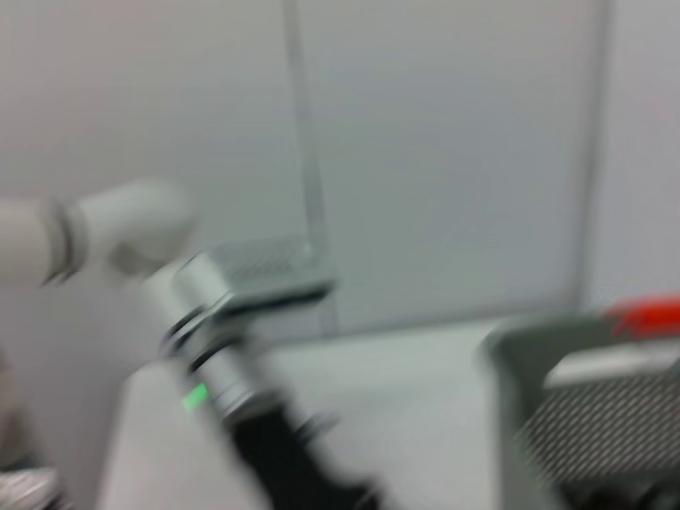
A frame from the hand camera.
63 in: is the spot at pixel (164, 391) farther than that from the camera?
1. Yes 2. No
2
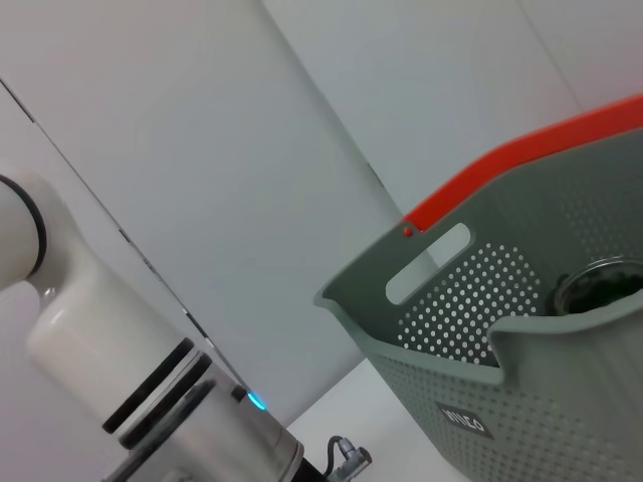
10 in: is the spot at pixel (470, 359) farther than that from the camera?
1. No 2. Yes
2
